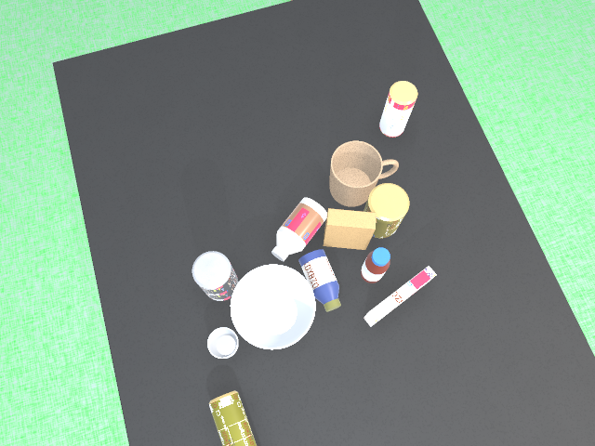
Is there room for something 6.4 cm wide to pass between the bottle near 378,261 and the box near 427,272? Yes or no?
no
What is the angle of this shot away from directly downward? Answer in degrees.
19°
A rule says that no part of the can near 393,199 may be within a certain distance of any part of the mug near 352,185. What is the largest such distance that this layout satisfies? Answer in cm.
0.8 cm
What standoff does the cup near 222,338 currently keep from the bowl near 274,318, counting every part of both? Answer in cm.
1.3 cm
